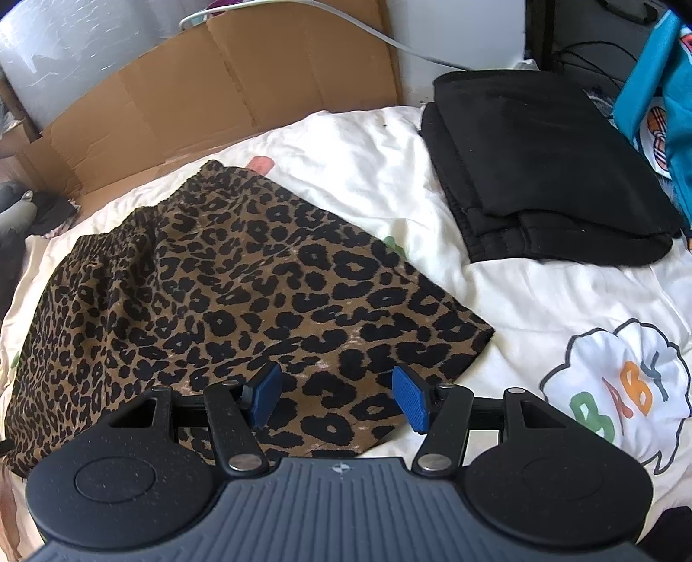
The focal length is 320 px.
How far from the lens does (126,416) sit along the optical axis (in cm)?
6.8

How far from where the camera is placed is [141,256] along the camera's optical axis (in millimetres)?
315

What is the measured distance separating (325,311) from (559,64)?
0.678 metres

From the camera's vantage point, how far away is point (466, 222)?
0.265 m

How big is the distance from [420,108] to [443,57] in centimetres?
9.1

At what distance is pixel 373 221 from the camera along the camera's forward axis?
27.4 centimetres

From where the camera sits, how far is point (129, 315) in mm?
276

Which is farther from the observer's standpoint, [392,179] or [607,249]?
[392,179]

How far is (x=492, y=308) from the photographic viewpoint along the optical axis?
8.84 inches

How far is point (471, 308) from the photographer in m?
0.228

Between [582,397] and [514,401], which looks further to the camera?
[582,397]

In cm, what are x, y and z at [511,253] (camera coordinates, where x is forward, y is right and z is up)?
(24.0, 14.1, 3.2)

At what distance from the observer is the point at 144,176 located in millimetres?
525

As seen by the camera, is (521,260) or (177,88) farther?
(177,88)

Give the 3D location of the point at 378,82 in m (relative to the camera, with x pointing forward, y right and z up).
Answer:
(0.386, 0.051, 0.299)

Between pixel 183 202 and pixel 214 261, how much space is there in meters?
0.119

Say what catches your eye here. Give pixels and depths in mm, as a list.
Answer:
- white sheet (541, 303): 220 mm
- cardboard (216, 91): 407 mm
- leopard shorts (242, 294): 257 mm
- gathered waistband (130, 225): 338 mm

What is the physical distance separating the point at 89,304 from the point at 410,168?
1.326 ft
